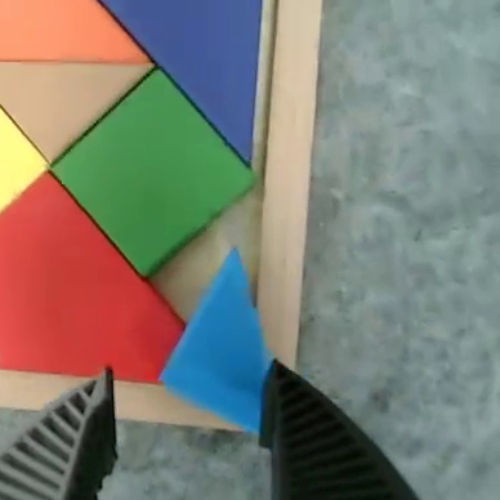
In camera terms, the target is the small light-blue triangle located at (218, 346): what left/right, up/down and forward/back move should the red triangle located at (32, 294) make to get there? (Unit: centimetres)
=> 5.0 right; 1.3 down; 1.2 back
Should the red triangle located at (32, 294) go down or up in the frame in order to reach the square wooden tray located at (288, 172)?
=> up
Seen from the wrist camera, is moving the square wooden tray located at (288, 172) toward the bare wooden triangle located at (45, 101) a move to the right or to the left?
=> left
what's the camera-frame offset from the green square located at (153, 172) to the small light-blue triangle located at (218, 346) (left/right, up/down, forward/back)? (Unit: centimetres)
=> 1.6 right; 4.5 down; 0.3 back
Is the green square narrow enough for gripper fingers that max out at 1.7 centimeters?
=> no
